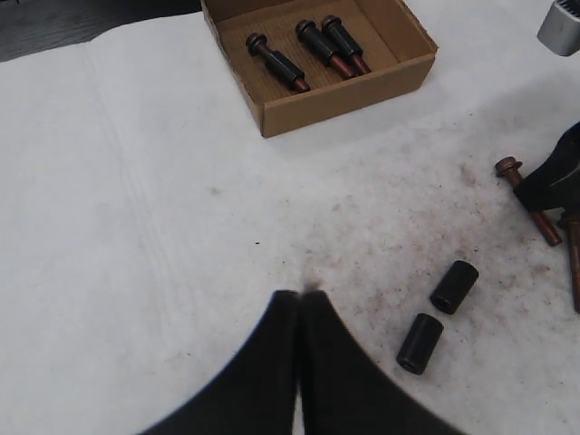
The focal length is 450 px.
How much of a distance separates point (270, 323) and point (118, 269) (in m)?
0.239

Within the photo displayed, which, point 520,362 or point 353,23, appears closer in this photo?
point 520,362

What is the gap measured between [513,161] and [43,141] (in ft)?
1.199

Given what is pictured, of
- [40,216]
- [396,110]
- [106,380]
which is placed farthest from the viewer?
[396,110]

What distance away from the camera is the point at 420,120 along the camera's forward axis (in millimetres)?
380

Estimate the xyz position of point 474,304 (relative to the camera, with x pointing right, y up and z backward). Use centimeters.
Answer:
(12.5, -7.2, -30.5)

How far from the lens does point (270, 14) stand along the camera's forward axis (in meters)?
0.432

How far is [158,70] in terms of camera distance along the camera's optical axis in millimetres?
393

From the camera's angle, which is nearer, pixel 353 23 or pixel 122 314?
pixel 122 314

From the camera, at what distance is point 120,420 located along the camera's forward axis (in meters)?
0.262

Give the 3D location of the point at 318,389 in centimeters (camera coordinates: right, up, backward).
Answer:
(0.5, -3.1, -7.3)

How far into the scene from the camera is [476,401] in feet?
0.904

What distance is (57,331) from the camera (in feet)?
0.934

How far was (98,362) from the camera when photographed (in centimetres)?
27.7

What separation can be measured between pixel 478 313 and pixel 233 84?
263 millimetres

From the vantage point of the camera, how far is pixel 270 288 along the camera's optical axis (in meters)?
0.304

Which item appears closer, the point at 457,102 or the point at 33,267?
the point at 33,267

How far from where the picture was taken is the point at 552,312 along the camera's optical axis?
1.000 ft

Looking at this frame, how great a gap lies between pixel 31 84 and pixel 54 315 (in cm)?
20.5

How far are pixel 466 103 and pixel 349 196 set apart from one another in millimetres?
144

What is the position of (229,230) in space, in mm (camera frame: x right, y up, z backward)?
(-44, -24, -323)

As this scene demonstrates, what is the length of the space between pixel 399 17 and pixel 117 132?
26.0 cm

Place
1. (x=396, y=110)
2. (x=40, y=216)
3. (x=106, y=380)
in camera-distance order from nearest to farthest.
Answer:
(x=106, y=380)
(x=40, y=216)
(x=396, y=110)
